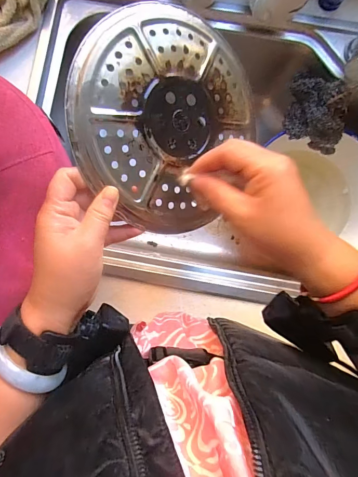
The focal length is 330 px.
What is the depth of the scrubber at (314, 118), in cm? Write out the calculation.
Edge pixels: (315, 74), (315, 151)
True size: about 12.6 cm
Size in the image = 151 - 74 = 77 px
Distance = focal length * true size / size in the image = 330 * 12.6 / 77 = 54.0 cm
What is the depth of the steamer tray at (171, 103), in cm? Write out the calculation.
Edge pixels: (160, 1), (160, 233)
True size: about 21.4 cm
Size in the image = 233 - 1 = 232 px
Distance = focal length * true size / size in the image = 330 * 21.4 / 232 = 30.4 cm
